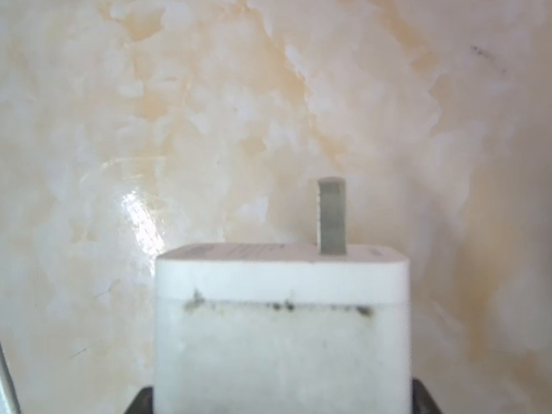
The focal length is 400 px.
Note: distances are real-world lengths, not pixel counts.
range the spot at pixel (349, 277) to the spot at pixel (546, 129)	129 millimeters
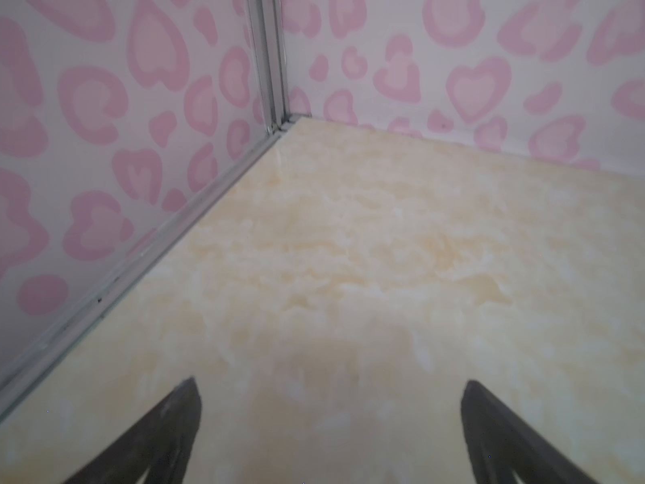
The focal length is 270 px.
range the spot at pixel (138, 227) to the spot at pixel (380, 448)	329 millimeters
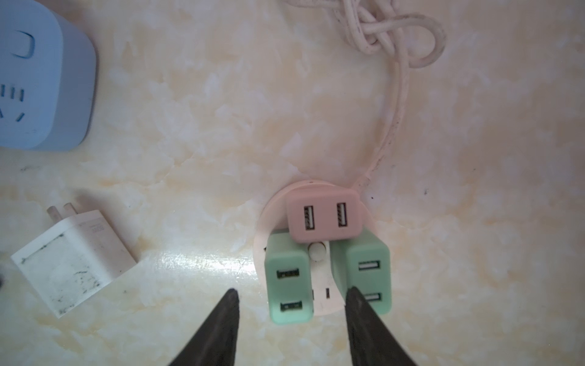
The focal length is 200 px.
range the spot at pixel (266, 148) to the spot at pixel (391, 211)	127 millimeters
